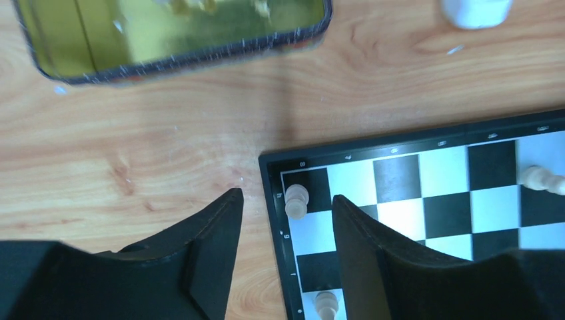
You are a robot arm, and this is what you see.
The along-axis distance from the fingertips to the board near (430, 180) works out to 0.038 meters.
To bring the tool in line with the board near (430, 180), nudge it right.
